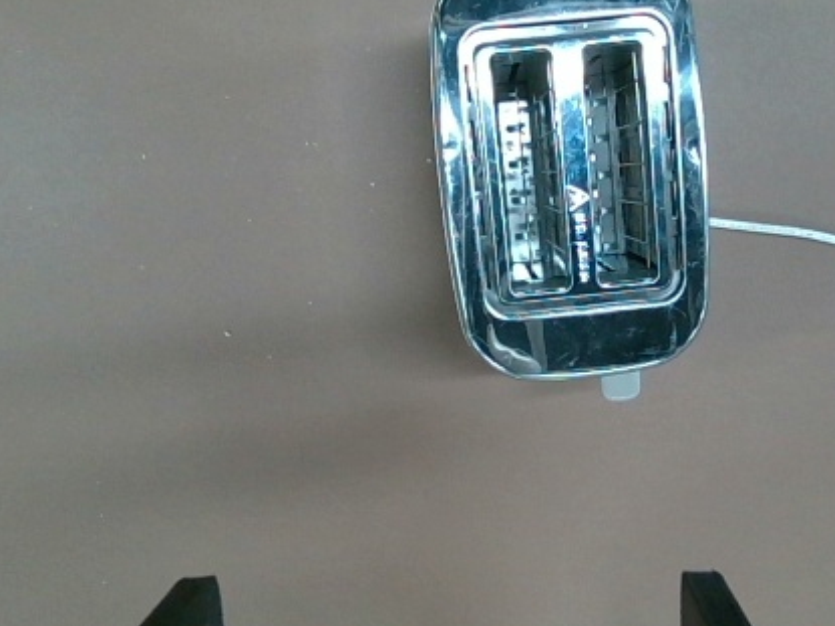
1. alignment move for the toaster located at (570, 190)?
5.2 cm to the right, 9.2 cm up.
2. The toaster located at (570, 190): how far in front of the fingers, along the direction the hand points?
29.9 cm.
